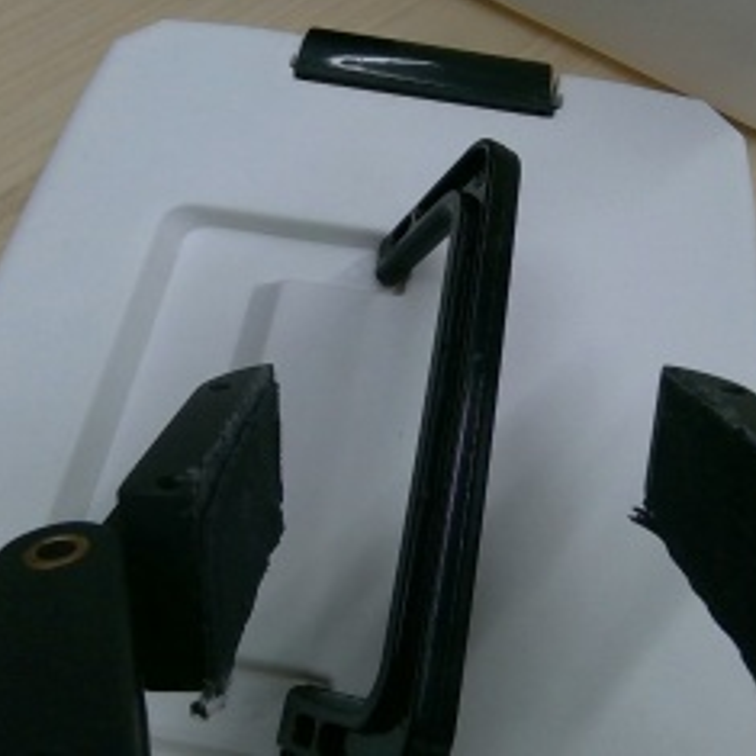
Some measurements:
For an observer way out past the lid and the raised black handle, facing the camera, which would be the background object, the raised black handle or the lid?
the raised black handle
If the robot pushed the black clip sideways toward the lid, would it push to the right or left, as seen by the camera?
right
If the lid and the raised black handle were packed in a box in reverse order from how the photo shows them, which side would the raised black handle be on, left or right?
right
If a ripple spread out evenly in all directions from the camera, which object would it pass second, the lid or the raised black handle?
the lid
